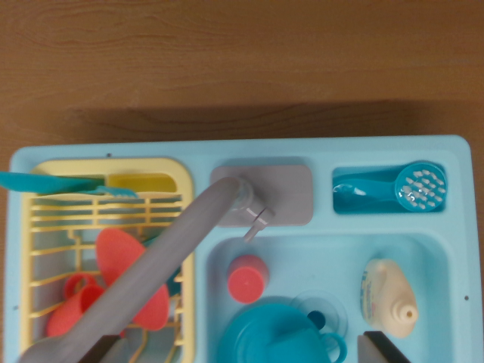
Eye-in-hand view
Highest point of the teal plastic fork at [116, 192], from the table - 13.6 cm
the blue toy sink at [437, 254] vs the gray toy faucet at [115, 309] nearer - the gray toy faucet
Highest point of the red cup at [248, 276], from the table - 9.1 cm
